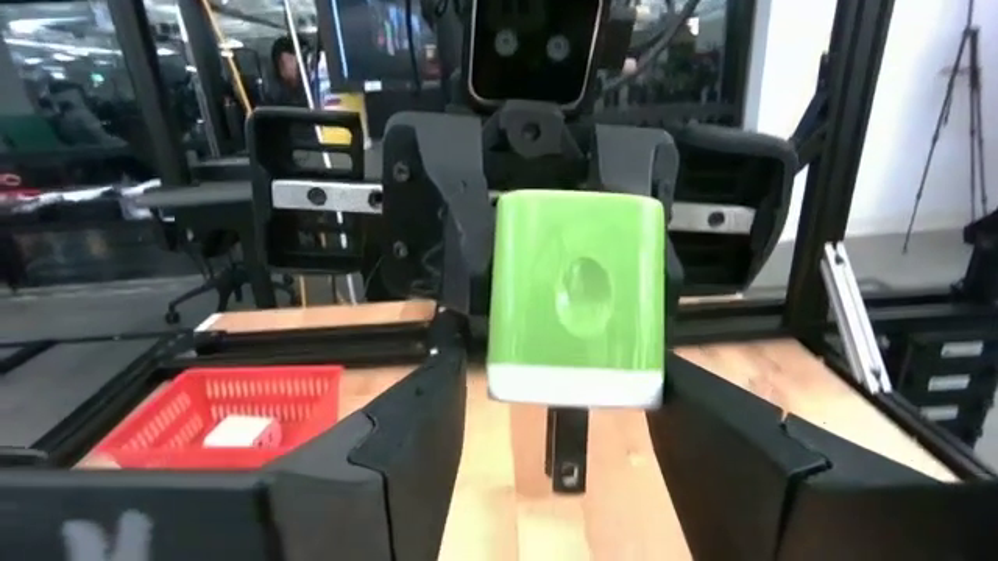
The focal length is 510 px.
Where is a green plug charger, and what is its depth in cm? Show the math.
Pixel: (577, 312)
Edge pixels: (574, 406), (582, 191)
Size in the image = sqrt((582 - 574)^2 + (406 - 191)^2) = 215 px
Actual size ≈ 4.2 cm
Distance = focal length * actual size / size in the image = 510 * 4.2 / 215 = 10.0 cm
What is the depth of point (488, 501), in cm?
37.7
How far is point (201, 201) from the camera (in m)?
0.84
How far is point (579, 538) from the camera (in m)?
0.34
